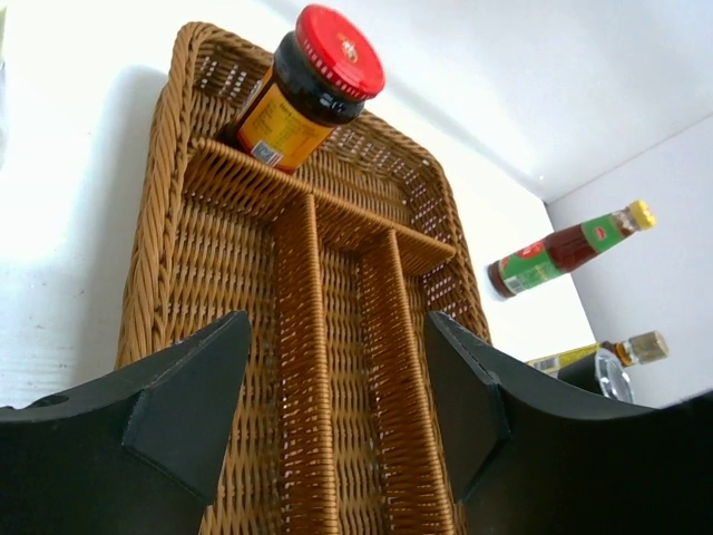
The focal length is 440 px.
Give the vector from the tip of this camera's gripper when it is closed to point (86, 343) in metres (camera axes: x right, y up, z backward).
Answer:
(-0.138, -0.022, -0.084)

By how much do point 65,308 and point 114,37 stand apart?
8.99 inches

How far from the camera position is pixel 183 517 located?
0.307 ft

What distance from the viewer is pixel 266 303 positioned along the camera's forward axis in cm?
31.1

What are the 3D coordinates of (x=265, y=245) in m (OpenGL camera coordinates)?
(-0.064, 0.021, -0.334)

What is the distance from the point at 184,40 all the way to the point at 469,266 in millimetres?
301

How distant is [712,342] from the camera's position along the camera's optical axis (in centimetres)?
66.6

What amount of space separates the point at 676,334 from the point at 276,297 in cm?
71.2

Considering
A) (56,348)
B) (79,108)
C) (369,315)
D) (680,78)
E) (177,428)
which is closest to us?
(177,428)

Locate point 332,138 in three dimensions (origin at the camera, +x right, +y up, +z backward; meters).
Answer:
(-0.016, 0.132, -0.424)

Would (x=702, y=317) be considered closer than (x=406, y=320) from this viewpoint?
No

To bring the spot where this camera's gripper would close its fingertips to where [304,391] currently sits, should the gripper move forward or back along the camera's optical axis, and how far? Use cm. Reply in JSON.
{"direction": "forward", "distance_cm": 11.2}

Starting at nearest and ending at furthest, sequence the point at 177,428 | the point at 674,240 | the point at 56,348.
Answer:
the point at 177,428 → the point at 56,348 → the point at 674,240

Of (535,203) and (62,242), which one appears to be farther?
(535,203)

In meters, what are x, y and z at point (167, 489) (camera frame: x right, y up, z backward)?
(-0.036, -0.043, -0.086)

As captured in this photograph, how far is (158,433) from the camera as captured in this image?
8.2cm

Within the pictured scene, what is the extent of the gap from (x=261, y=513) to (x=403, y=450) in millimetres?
104

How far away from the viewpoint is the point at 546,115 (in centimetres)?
69.9

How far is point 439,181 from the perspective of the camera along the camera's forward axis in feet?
1.51

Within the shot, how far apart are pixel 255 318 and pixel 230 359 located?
6.91 inches

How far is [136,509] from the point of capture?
75mm

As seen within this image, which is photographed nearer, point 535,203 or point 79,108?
point 79,108

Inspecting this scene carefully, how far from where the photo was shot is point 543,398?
2.84 inches

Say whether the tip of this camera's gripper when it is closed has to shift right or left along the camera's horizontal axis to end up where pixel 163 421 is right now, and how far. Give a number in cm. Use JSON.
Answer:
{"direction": "left", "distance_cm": 3.1}

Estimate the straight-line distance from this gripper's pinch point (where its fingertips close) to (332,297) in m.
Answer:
0.21

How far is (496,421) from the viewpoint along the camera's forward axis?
0.07 m

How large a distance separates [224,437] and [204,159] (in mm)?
203
